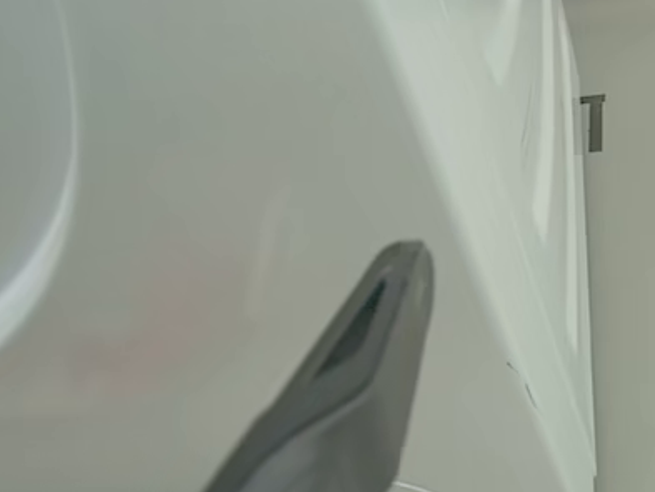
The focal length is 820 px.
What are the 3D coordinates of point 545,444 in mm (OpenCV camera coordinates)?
(88, 82, 330)

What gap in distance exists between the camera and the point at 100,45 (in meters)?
0.21

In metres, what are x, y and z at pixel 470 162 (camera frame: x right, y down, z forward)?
(0.043, -0.025, 0.249)

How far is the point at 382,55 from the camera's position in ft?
0.66

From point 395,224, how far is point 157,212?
6.8 cm

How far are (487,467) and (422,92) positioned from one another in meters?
0.20

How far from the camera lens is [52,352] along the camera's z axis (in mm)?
319

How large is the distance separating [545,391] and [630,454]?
17.0 cm

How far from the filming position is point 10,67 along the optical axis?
0.25 meters

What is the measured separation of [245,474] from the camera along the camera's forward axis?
0.249 feet

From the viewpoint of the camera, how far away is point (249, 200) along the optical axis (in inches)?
9.73

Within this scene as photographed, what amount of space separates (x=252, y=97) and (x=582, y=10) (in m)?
0.66

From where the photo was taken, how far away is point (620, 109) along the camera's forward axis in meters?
0.67

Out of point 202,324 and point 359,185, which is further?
point 202,324

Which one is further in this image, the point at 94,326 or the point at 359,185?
the point at 94,326

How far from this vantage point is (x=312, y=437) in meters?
0.08

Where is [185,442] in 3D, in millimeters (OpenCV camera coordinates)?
(-53, 78, 358)

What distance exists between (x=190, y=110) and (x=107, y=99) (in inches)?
0.80

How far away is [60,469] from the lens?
1.268 ft

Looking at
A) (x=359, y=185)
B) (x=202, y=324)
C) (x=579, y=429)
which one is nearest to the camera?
(x=359, y=185)

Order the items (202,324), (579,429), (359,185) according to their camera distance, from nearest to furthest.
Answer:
1. (359,185)
2. (202,324)
3. (579,429)

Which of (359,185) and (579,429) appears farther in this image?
(579,429)

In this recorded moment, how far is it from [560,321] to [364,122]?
8.14 inches
